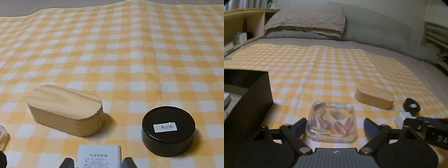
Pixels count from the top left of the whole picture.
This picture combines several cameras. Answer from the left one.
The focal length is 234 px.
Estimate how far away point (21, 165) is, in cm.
20.3
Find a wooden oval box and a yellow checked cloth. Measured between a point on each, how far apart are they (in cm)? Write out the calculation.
Wooden oval box: pixel (65, 109), depth ≈ 22.4 cm
Yellow checked cloth: pixel (126, 51), depth ≈ 35.5 cm
Difference across the image ≈ 11.5 cm
Depth difference = 35.5 − 22.4 = 13.1 cm
Straight-line distance = √(difference across the image² + depth difference²) = √(11.5² + 13.1²) = 17.4 cm
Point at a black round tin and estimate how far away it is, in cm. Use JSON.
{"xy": [169, 129], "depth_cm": 19.7}
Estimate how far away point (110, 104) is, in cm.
25.8
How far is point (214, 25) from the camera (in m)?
0.420
